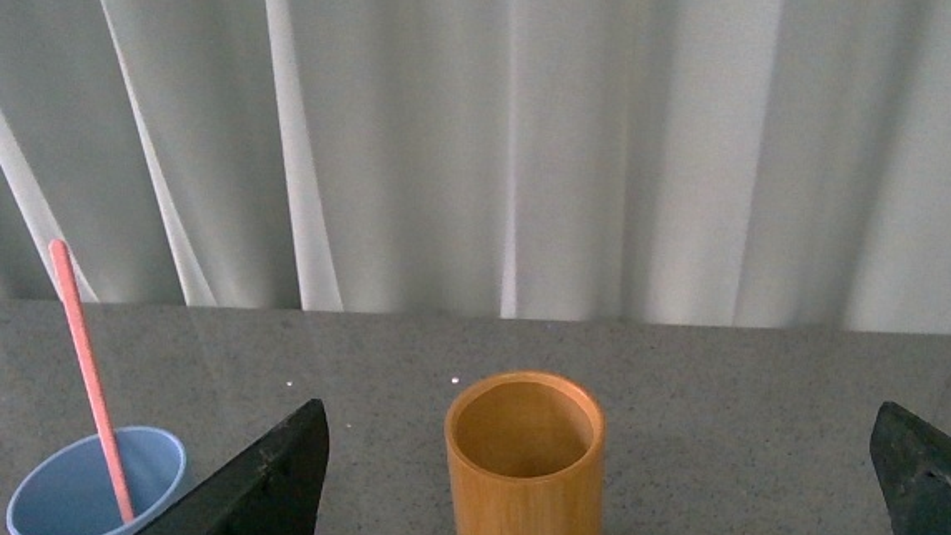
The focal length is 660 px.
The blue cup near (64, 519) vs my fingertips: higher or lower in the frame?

The blue cup near (64, 519) is lower in the frame.

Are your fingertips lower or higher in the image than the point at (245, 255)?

The fingertips are lower in the image.

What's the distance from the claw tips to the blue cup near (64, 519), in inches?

Measured from the fingertips, the blue cup near (64, 519) is 15.2 in away.

